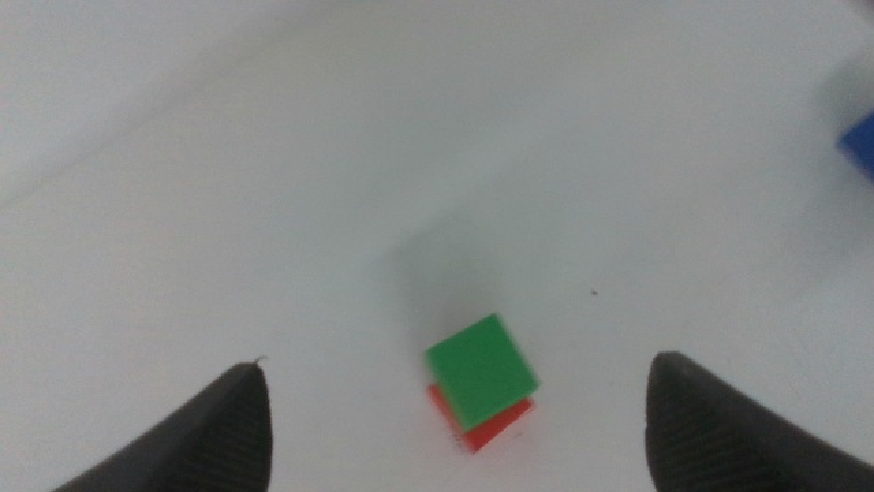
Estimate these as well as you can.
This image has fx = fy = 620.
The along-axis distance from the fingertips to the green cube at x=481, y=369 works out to 0.20 meters.
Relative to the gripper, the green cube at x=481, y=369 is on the right.
